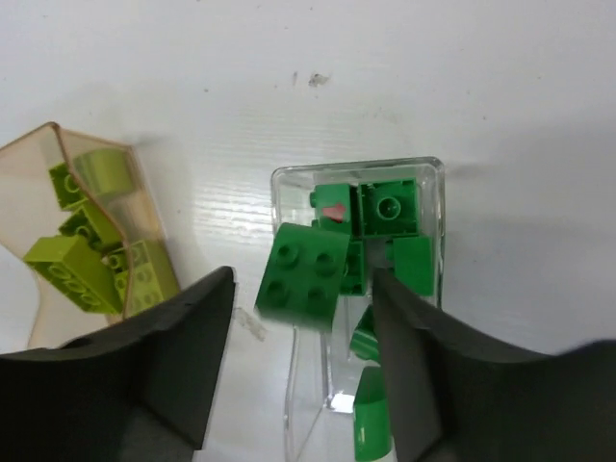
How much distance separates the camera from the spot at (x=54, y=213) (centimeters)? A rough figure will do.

30

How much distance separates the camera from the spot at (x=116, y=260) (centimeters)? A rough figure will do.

26

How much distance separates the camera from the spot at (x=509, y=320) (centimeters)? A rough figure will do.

22

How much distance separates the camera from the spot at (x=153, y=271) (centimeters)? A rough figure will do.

25

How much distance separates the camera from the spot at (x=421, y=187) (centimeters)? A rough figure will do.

22

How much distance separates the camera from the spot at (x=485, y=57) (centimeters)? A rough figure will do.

22

